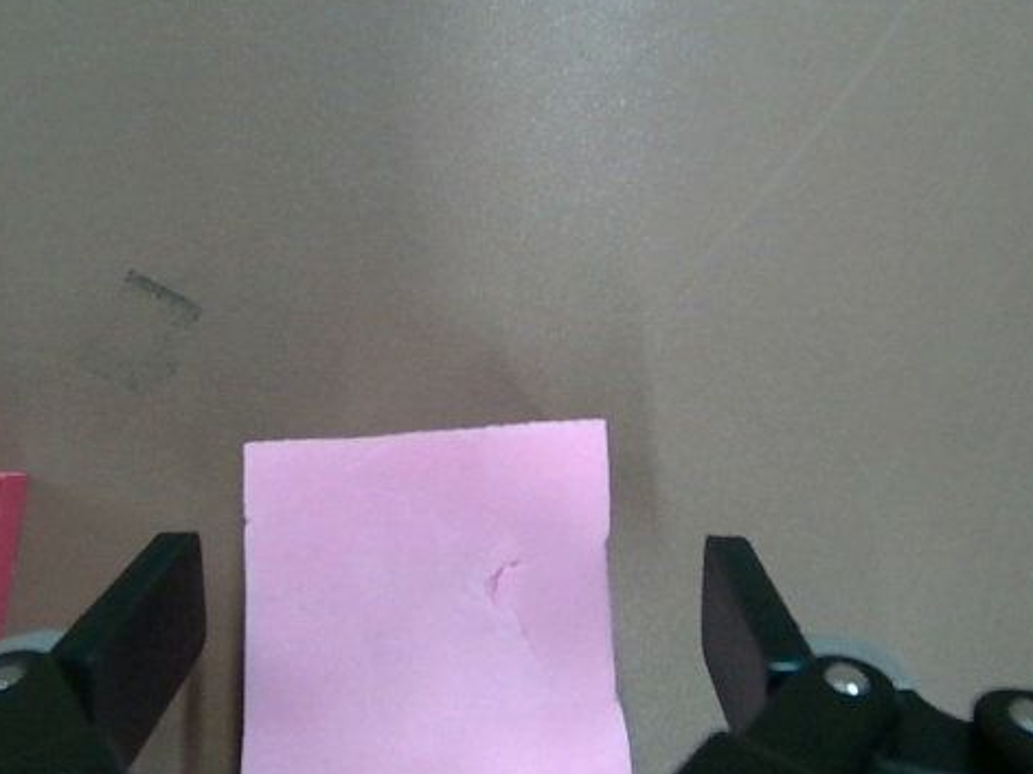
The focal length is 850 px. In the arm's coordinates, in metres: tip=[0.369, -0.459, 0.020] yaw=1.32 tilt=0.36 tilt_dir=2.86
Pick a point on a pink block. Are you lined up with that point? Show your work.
Pink block: at (428, 610)
Where the gripper would land: (453, 584)
Error right in the image ~ -0.003 m
Error up in the image ~ -0.003 m
Image right, in the arm's axes = (cos(yaw), sin(yaw)) = (cos(1.32), sin(1.32)) = (0.248, 0.969)
Image up, in the arm's axes = (-sin(yaw), cos(yaw)) = (-0.969, 0.248)
Move = error right * image right + error up * image up = -0.003 * (0.248, 0.969) + (-0.003) * (-0.969, 0.248) = (0.002, -0.004) m
Goal = tip + move = (0.369, -0.459) + (0.002, -0.004) = (0.371, -0.463) m
Length of the move = sqrt(0.002**2 + (-0.004)**2) = 0.004 m
Lined up (within 0.02 m)? 0.004 < 0.02, so yes
